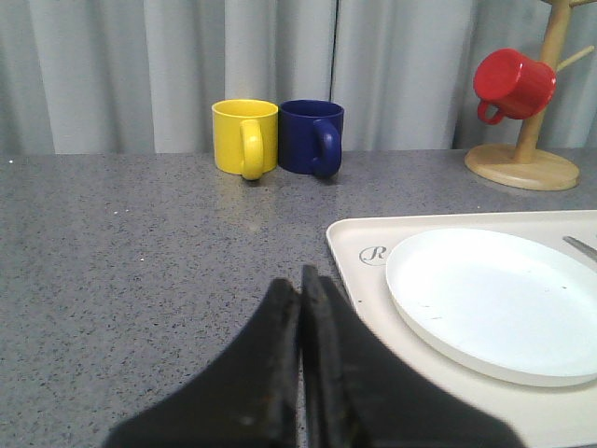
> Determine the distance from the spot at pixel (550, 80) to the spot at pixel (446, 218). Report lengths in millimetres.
224 mm.
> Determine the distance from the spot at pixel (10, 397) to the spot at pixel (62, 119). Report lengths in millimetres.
445 mm.
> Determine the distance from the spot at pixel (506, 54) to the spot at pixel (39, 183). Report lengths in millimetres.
589 mm.
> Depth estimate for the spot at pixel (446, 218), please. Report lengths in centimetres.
50.4 cm.
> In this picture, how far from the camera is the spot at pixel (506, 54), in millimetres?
555 mm.
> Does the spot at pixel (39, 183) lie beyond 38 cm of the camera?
Yes.
